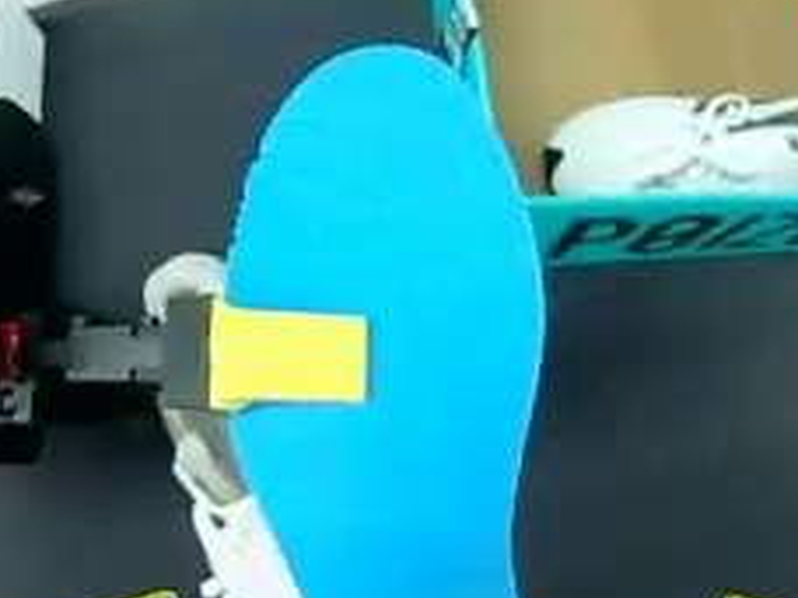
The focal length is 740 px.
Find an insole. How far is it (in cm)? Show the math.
Pixel: (383, 208)
Edges: (239, 459), (519, 459)
Size in the image = 519 - 239 = 280 px
True size ≈ 7.3 cm
Depth = focal length × true size / size in the image = 740 × 7.3 / 280 = 19.3 cm
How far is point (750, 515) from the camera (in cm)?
55.5
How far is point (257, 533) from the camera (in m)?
0.433
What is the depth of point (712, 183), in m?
0.485
